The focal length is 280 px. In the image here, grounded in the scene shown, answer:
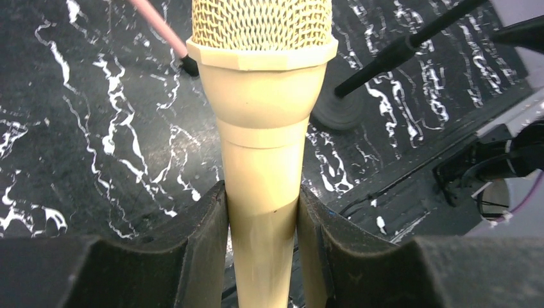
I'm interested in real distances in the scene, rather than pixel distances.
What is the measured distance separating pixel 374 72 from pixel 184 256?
30.7 centimetres

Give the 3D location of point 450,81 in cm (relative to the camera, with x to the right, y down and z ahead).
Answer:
(32.4, -13.2, 48.5)

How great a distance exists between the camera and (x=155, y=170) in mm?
315

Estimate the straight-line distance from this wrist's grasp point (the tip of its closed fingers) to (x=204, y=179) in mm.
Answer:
195

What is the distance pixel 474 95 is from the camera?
499mm

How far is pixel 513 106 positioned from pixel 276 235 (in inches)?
25.31

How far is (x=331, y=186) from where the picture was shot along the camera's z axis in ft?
1.250

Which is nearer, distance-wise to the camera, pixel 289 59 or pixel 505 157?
pixel 289 59

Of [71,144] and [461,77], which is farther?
[461,77]

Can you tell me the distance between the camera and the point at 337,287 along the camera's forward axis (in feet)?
0.204

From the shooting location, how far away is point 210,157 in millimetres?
337

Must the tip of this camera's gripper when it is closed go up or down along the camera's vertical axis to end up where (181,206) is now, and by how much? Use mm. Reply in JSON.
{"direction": "down", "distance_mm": 40}

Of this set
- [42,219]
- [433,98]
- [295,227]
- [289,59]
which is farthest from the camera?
[433,98]

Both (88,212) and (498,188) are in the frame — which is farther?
(498,188)

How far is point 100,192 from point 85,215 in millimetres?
27

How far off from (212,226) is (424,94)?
0.480 m

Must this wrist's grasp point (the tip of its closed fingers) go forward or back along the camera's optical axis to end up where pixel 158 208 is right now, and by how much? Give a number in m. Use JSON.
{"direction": "forward", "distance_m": 0.161}

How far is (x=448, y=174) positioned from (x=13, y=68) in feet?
1.939

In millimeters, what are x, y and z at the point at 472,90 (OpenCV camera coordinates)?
(375, -120, 500)

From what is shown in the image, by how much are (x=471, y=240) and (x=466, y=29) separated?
0.654 m

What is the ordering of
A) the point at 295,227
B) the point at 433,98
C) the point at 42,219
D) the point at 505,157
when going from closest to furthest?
the point at 295,227 < the point at 42,219 < the point at 505,157 < the point at 433,98

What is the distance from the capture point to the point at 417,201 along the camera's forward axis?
424 millimetres

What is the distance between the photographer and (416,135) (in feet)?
1.448

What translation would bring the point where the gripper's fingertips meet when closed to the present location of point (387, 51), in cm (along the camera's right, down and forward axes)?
(12.7, -12.7, 13.5)

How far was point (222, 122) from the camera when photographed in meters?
0.097

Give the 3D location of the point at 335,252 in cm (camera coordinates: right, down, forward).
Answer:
(1.6, 2.2, 6.4)

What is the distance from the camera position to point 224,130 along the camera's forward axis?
0.326 ft
